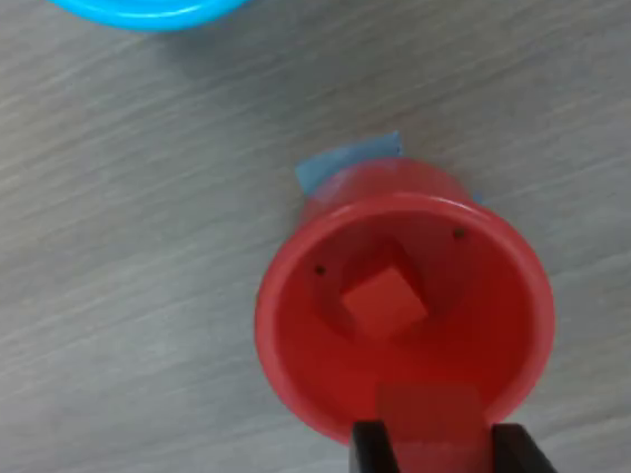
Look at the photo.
Ranking the spot at column 408, row 447 and the spot at column 481, row 328 by depth, the farther comes out as the spot at column 481, row 328.
The spot at column 20, row 338 lies at a distance from the spot at column 481, row 328 of about 8 inches.
The direct distance between the spot at column 145, row 148 and the spot at column 408, row 447 works out to 7 inches.
The spot at column 443, row 469 lies at a distance from the spot at column 329, row 194 of about 5 inches.
